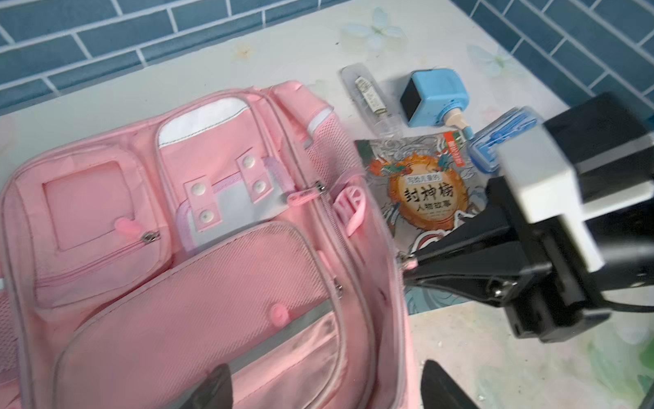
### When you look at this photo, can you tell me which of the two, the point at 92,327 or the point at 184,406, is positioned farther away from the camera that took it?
point at 92,327

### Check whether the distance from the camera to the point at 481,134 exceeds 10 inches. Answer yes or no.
yes

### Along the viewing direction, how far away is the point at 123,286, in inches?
9.6

